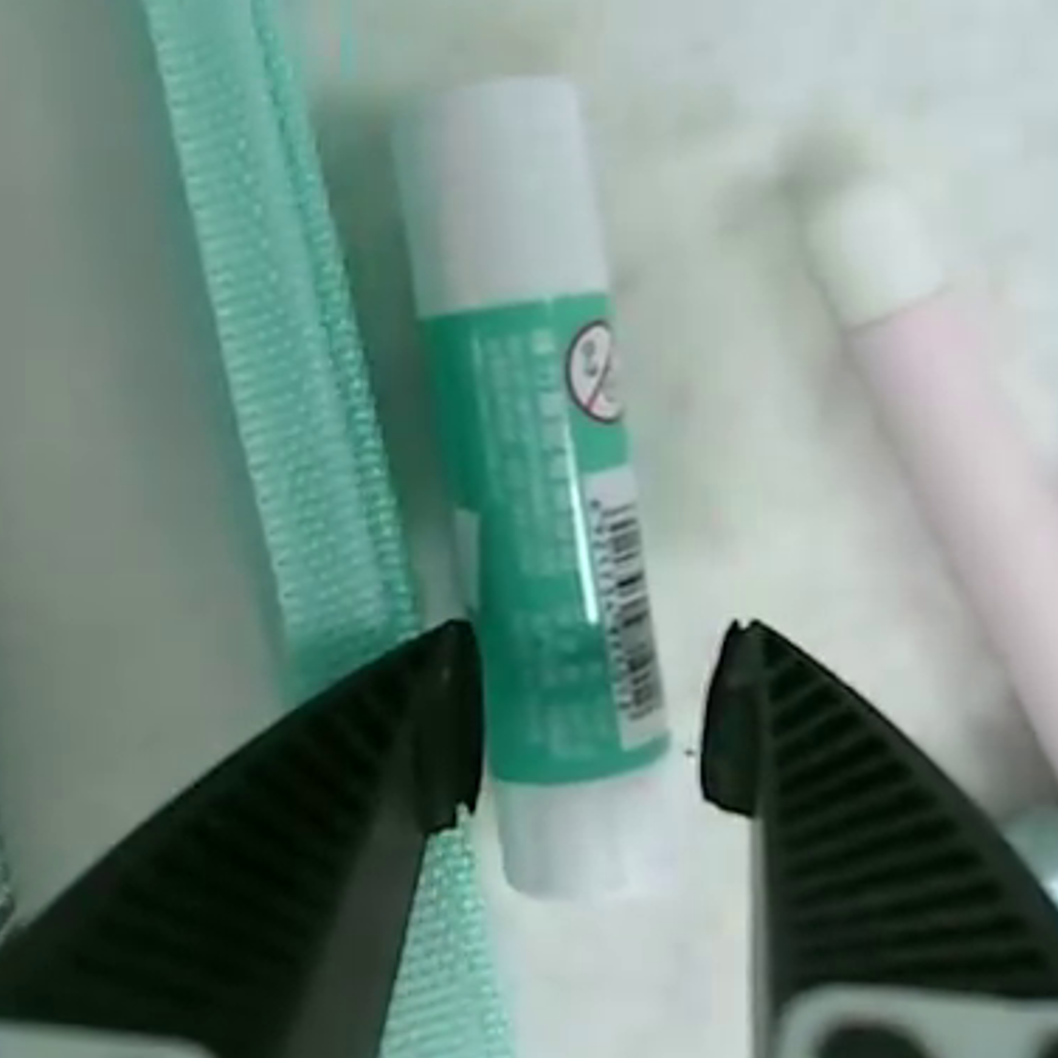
I'd like the distance from the camera to the glue stick.
A. 0.14 m
B. 0.19 m
=> A
Width across the glue stick, please. A rough figure will do.
=> 0.02 m.
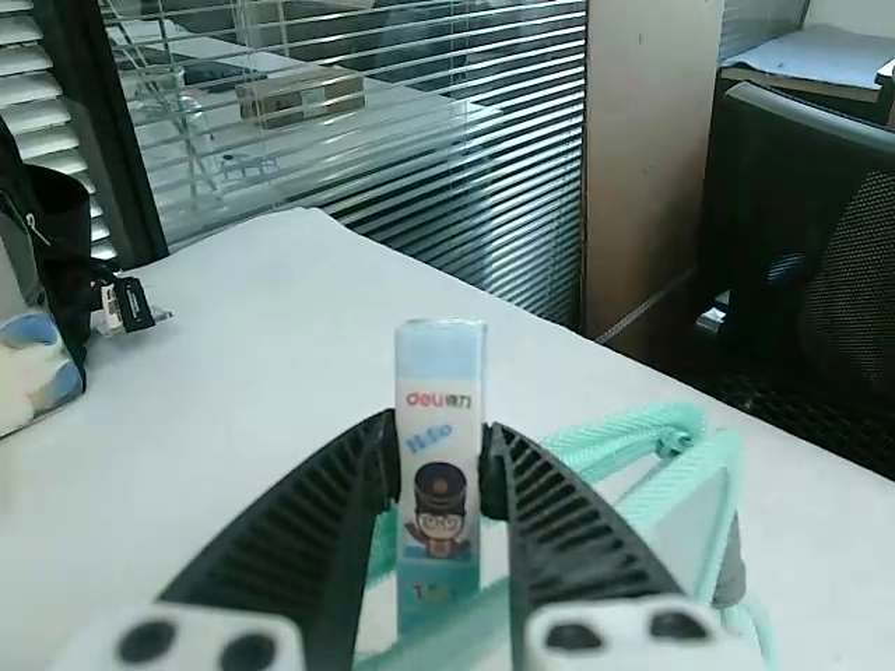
I'd like the distance from the camera to the eraser.
A. 0.13 m
B. 0.20 m
C. 0.29 m
=> A
